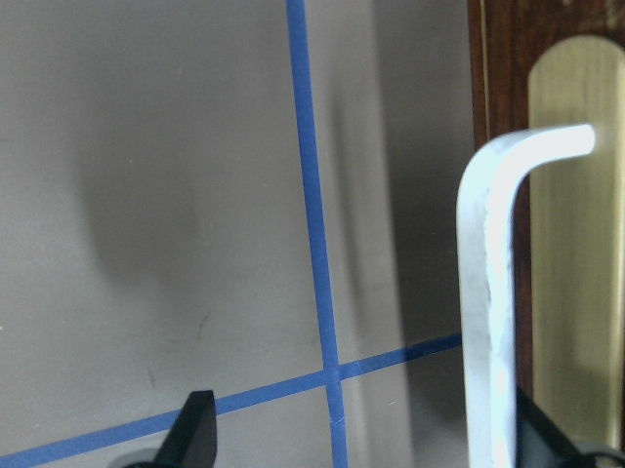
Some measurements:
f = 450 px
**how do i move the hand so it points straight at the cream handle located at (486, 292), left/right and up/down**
Needs 4 cm right and 5 cm up to point at the cream handle located at (486, 292).

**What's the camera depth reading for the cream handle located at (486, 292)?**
13 cm.

